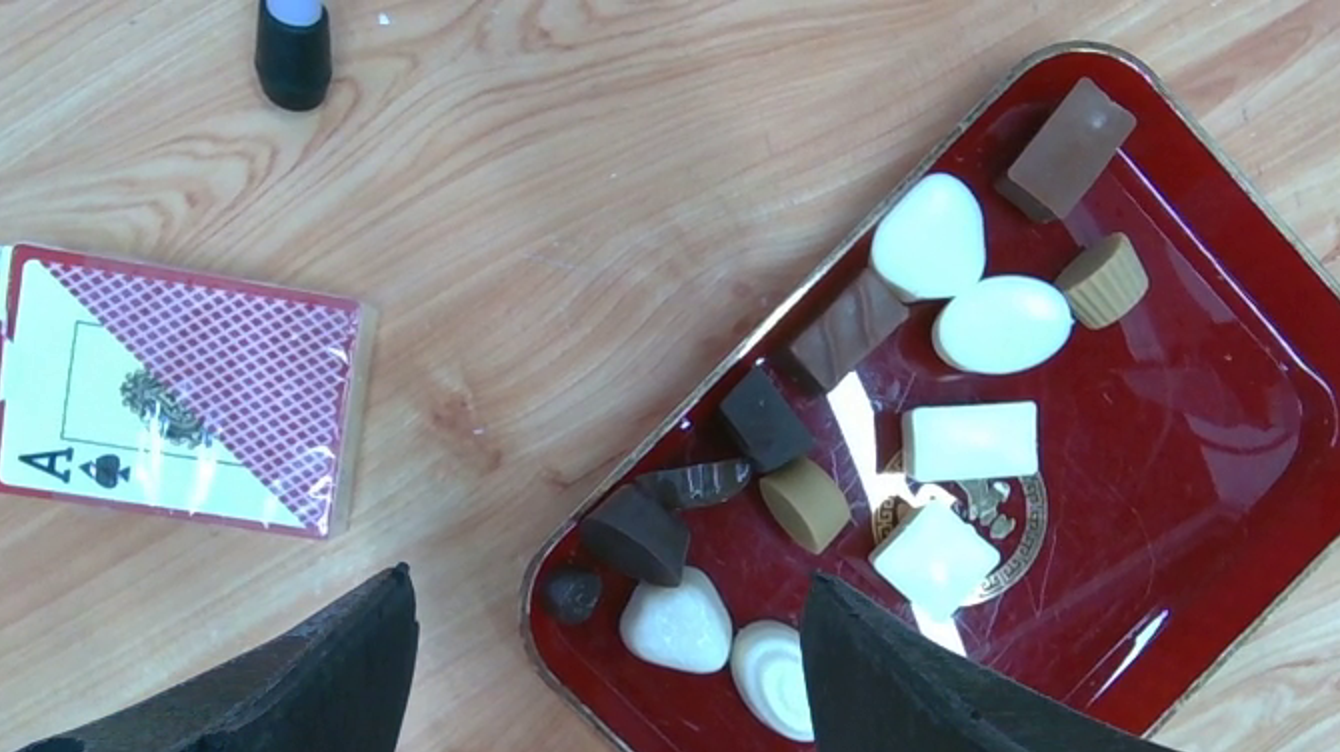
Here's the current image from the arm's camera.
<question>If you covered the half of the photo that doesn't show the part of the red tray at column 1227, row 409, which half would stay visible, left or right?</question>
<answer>right</answer>
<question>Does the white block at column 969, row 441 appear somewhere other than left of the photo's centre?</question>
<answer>yes</answer>
